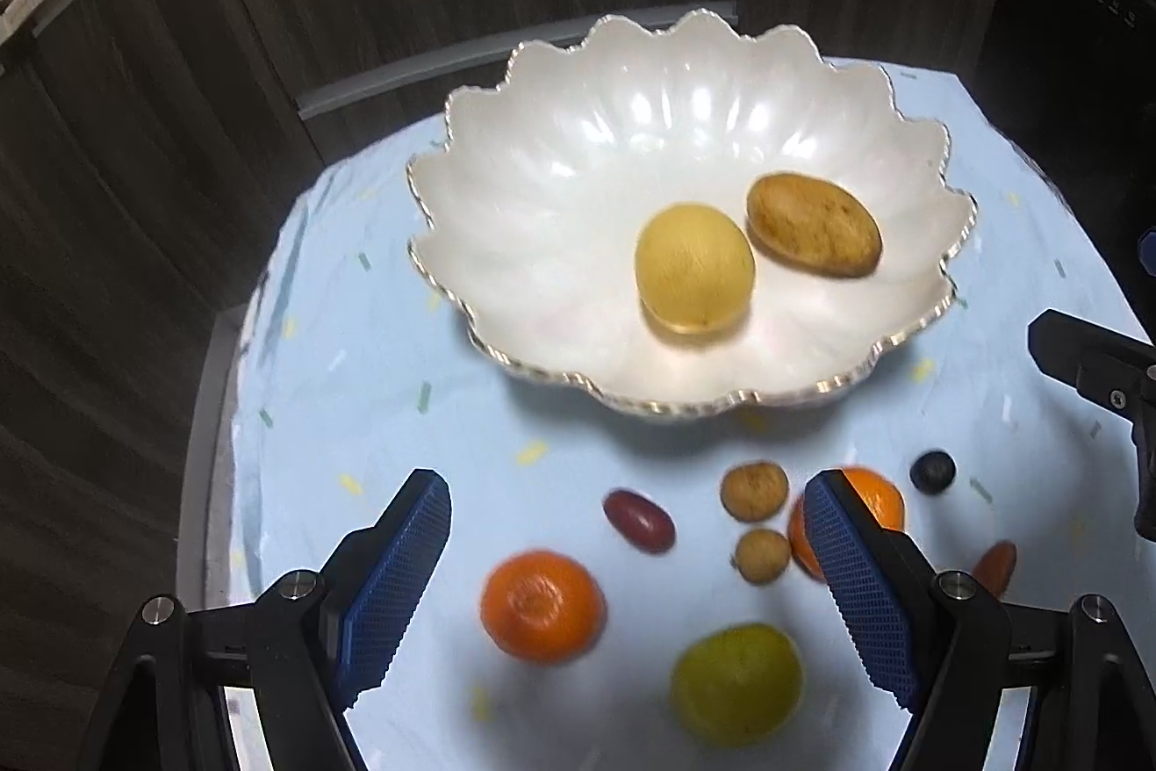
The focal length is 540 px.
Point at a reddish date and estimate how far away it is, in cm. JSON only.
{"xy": [640, 519], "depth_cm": 20.7}
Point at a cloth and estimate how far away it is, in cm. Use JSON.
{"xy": [513, 768], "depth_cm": 16.1}
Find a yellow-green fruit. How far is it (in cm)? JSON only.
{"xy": [737, 681], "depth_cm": 14.5}
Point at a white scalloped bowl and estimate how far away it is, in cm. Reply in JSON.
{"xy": [552, 170], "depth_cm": 32.1}
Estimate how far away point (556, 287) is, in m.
0.279
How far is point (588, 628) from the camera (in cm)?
17.7
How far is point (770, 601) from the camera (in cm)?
19.6
